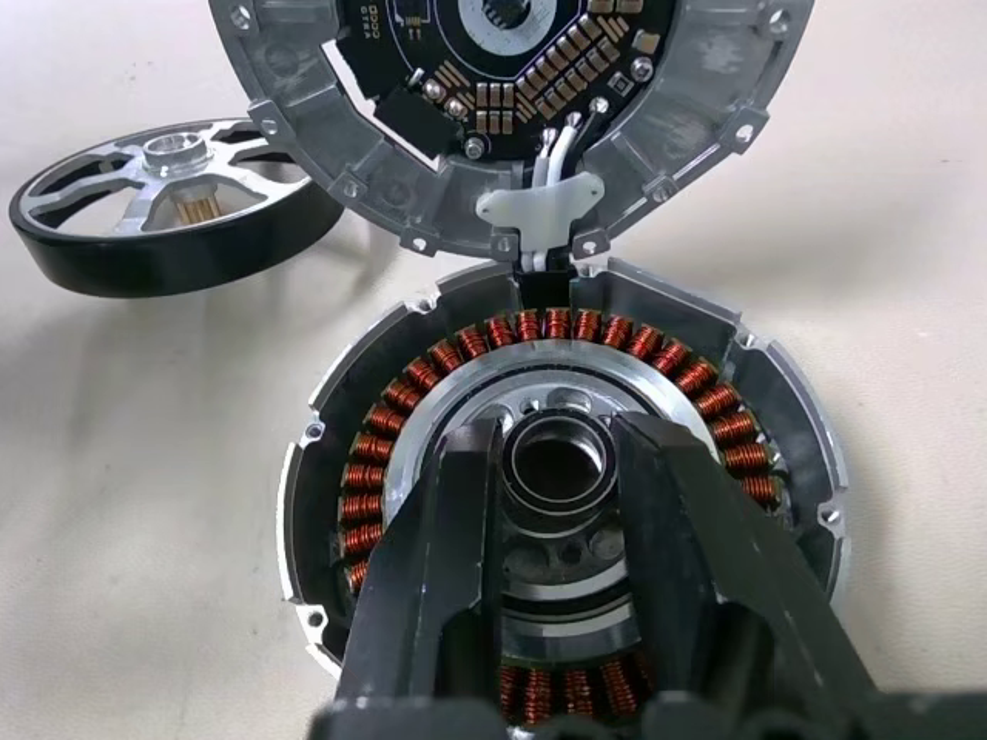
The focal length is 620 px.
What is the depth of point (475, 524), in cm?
7.0
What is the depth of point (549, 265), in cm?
12.1
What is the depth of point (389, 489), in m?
0.110
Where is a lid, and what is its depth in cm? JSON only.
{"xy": [501, 130], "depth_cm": 10.7}
